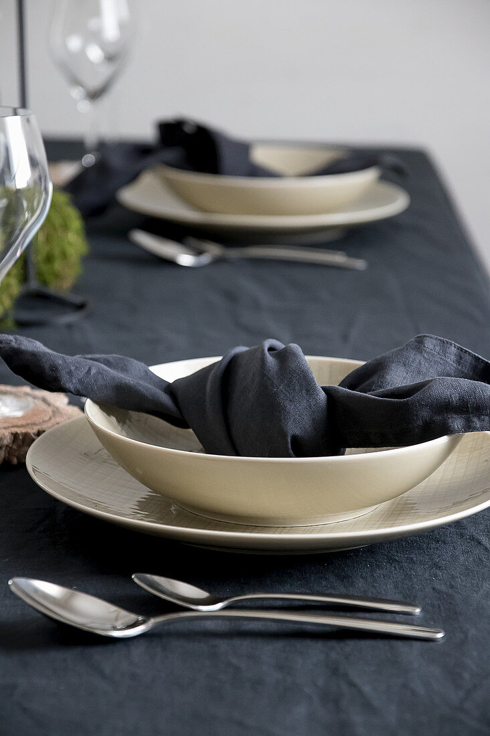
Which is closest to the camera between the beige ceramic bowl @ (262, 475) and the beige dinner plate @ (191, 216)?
The beige ceramic bowl.

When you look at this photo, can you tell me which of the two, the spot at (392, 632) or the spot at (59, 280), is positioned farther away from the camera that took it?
The spot at (59, 280).

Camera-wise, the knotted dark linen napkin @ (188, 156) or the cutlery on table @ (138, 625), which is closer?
The cutlery on table.

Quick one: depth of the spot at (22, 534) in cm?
About 71 cm.

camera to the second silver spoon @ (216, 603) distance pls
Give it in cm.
About 64 cm.

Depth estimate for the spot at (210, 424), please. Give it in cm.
About 73 cm.

